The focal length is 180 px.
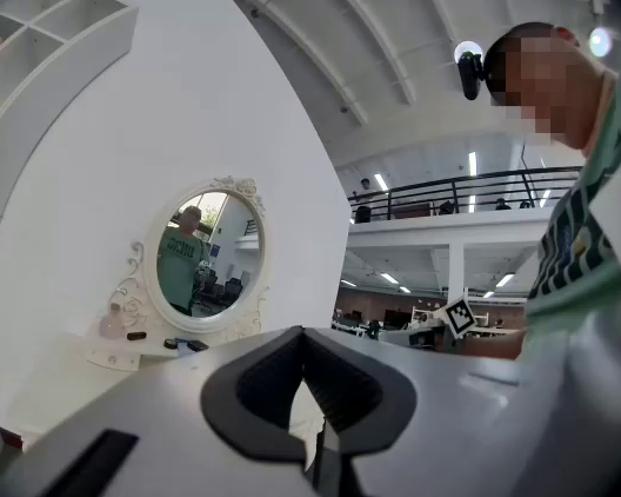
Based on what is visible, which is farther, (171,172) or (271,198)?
(271,198)

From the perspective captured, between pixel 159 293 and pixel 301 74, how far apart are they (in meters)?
5.771

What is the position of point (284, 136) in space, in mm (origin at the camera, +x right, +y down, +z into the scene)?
(-161, -718, 1004)

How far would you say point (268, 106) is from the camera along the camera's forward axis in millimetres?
906

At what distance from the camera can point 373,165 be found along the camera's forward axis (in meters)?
5.216

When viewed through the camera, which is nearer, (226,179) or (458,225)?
(226,179)

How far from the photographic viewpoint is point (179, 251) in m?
0.606

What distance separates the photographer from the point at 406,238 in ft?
9.791

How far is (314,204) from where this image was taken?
1.229 meters

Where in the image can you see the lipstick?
[135,336]

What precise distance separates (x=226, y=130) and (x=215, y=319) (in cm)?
89.5

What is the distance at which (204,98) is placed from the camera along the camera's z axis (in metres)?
0.614

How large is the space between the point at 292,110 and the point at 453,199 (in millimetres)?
3499

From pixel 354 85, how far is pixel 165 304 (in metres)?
5.901

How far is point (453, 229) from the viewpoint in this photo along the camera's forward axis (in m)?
2.454

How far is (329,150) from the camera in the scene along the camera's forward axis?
5346mm

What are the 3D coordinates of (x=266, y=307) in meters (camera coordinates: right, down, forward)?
(-0.227, 0.313, 0.889)

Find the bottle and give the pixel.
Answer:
[112,323]
